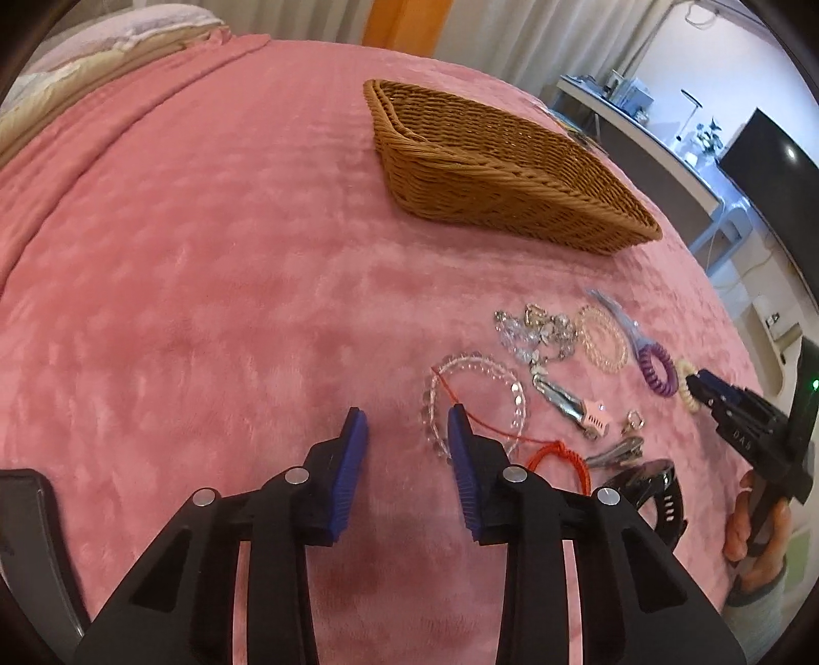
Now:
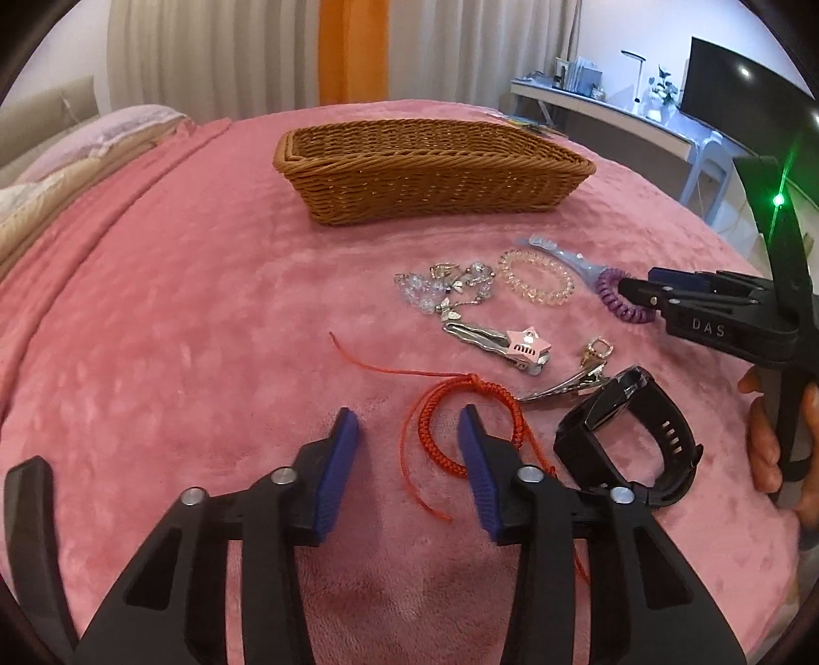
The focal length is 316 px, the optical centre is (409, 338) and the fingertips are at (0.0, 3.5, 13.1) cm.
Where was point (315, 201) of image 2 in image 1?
[414, 188]
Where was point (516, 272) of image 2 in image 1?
[590, 333]
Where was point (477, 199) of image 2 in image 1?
[557, 231]
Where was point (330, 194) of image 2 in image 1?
[435, 188]
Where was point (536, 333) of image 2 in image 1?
[604, 406]
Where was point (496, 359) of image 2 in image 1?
[570, 422]
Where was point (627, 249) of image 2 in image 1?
[660, 316]
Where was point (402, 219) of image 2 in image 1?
[487, 230]
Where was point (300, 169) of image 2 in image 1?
[424, 155]
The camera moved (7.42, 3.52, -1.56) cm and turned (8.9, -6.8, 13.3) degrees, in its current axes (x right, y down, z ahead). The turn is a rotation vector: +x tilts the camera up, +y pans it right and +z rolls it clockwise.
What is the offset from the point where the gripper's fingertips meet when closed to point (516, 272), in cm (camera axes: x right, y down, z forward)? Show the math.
Match in image 1: (590, 333)
Lens distortion: too large to triangulate
Depth by eye: about 19.6 cm
Right of the camera: about 7.0 cm
Down from the camera: about -4.3 cm
From the fingertips = (right, down, depth) - fingertips = (7.0, -4.3, 19.6) - (0.0, 3.5, 13.1) = (7.0, -7.8, 6.5) cm
If I closed now, would that point be between the fingertips? no
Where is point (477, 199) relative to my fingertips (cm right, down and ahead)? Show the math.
Match in image 1: (557, 231)
Lens distortion: too large to triangulate
Depth by eye: about 24.3 cm
Right of the camera: about 5.8 cm
Down from the camera: about -11.7 cm
From the fingertips = (right, down, depth) - fingertips = (5.8, -11.7, 24.3) - (0.0, 3.5, 13.1) = (5.8, -15.2, 11.2) cm
If I closed now, would that point be between the fingertips? no
